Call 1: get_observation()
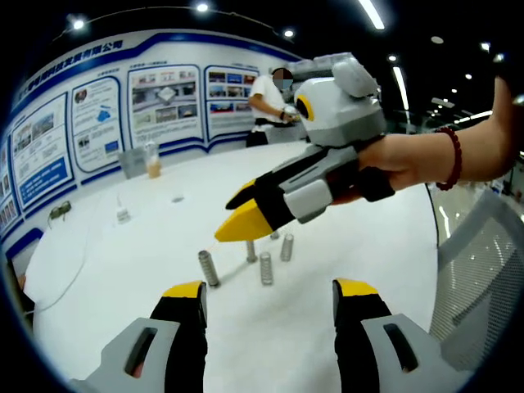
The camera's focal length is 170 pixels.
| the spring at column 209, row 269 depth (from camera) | 187 millimeters. |
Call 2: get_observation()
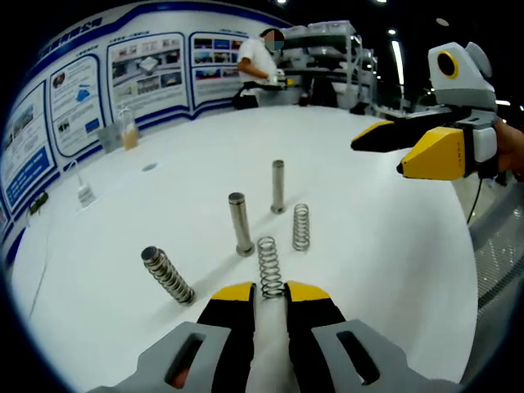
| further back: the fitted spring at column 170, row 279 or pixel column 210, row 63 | Pixel column 210, row 63. |
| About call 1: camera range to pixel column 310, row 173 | 125 millimeters. |
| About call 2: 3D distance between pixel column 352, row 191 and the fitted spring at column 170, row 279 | 236 millimeters. |
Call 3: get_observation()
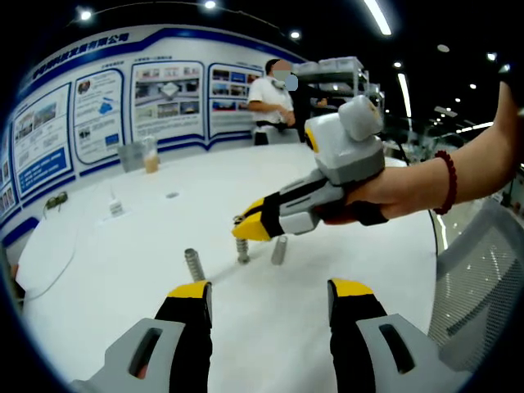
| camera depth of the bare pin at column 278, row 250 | 245 millimeters. |
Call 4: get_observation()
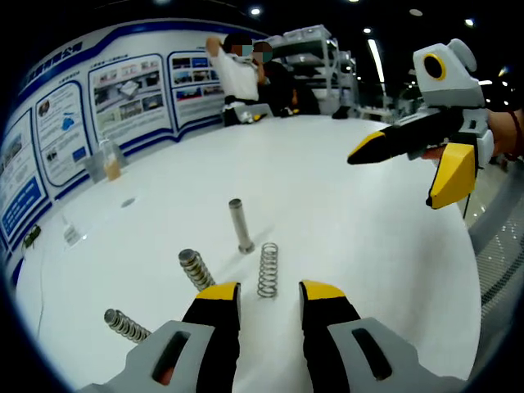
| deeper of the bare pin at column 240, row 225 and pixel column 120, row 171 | Pixel column 120, row 171. |
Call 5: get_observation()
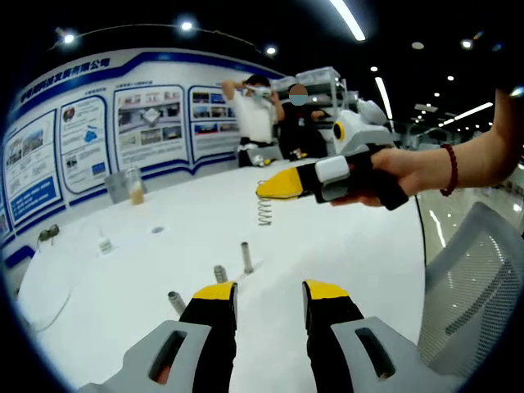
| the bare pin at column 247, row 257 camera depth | 263 millimeters. |
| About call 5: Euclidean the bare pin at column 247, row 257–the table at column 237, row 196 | 430 millimeters. |
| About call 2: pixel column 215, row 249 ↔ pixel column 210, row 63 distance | 2451 millimeters. |
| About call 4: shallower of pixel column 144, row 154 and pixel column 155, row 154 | Pixel column 155, row 154. |
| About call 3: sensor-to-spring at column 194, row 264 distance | 170 millimeters. |
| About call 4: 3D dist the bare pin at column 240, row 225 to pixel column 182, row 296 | 89 millimeters. |
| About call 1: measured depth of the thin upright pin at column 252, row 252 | 236 millimeters. |
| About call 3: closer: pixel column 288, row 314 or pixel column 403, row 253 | Pixel column 288, row 314. |
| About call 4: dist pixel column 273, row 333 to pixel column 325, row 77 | 2322 millimeters. |
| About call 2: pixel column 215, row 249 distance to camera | 153 millimeters. |
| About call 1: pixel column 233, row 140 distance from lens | 2450 millimeters. |
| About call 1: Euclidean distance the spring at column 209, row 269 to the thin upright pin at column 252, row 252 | 68 millimeters. |
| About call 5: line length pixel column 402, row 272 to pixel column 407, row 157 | 199 millimeters. |
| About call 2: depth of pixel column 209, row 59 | 1610 millimeters. |
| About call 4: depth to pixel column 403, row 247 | 141 millimeters. |
